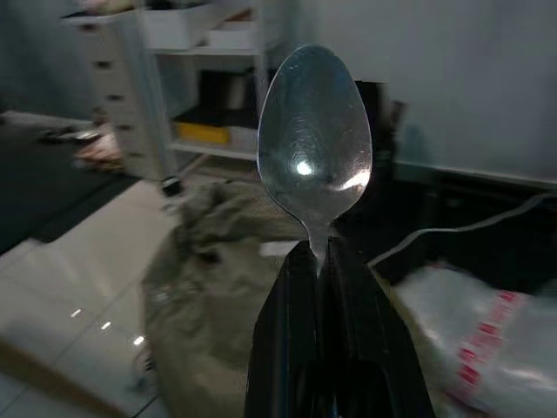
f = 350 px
Work out how far the metal spoon at [313, 144] is from the camera's viewpoint. No need to be exact. Reply in plain English.
The picture puts the metal spoon at [313, 144] at a depth of 5 in.
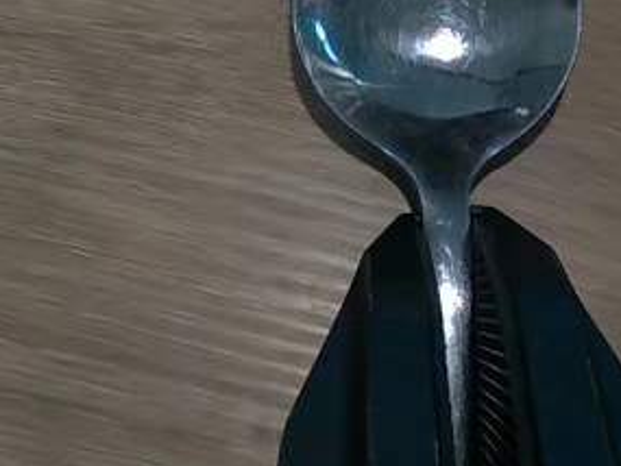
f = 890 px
Work out how far the surface at [64, 53] is from the camera's viewpoint. No need to be exact. Reply in plain English.
The picture puts the surface at [64, 53] at a depth of 6 in.
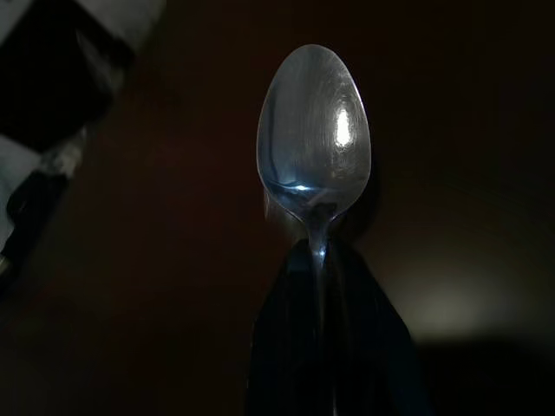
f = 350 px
Work out how far the surface at [56, 155] is from the camera's viewpoint. No need to be exact. Reply in plain English.
The picture puts the surface at [56, 155] at a depth of 37 in.
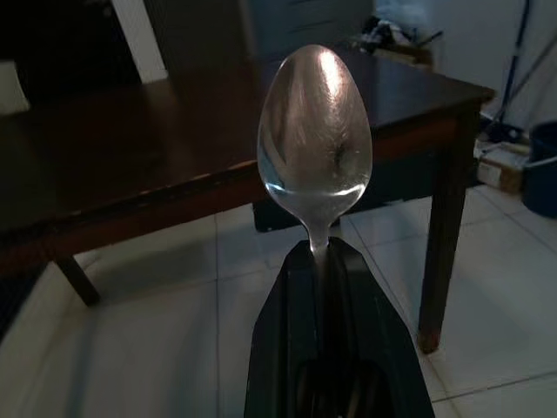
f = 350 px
Work out how far the silver spoon at [314, 131] is from the camera's viewpoint. No need to be exact. Reply in plain English.
The picture puts the silver spoon at [314, 131] at a depth of 4 in.
